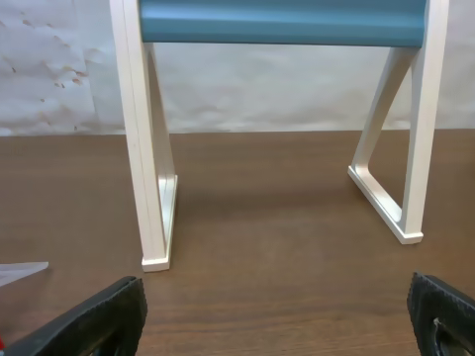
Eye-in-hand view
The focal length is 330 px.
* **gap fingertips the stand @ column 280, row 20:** 249 mm
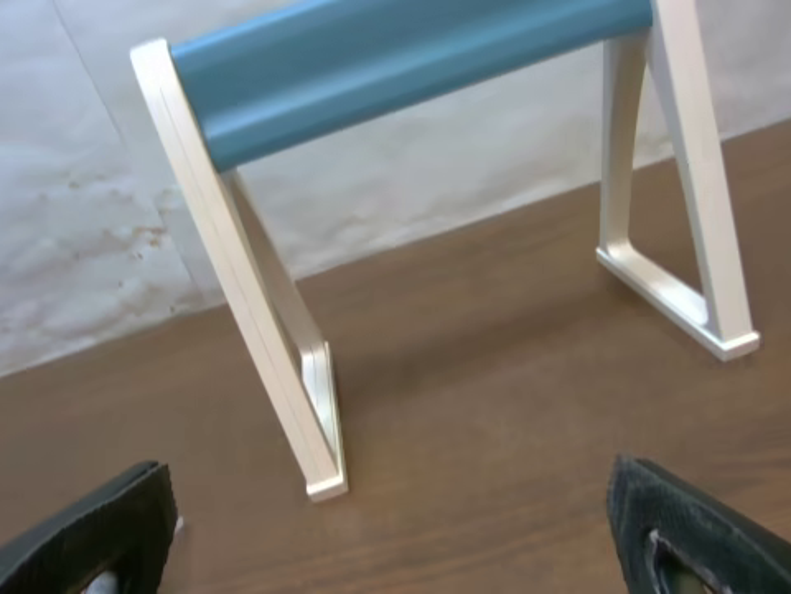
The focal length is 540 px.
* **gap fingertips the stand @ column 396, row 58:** 256 mm
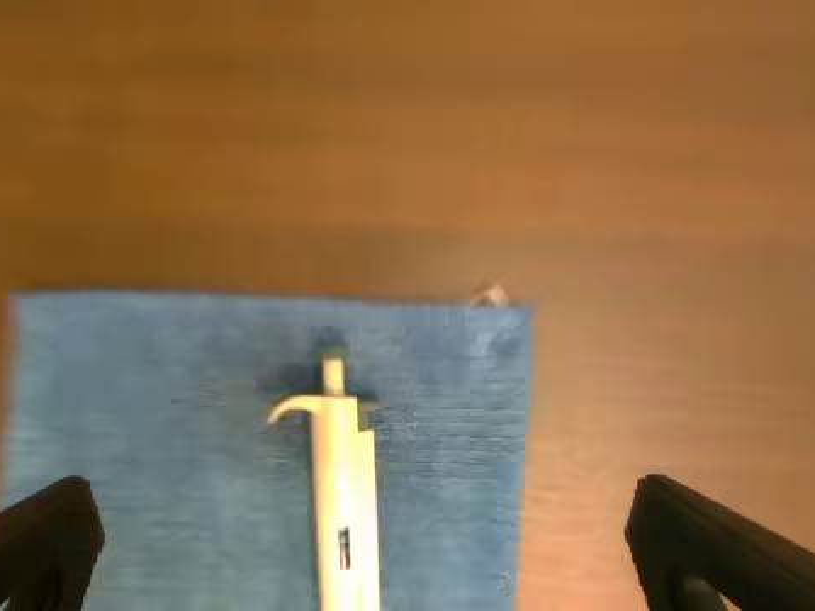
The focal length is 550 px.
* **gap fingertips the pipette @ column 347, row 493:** 180 mm
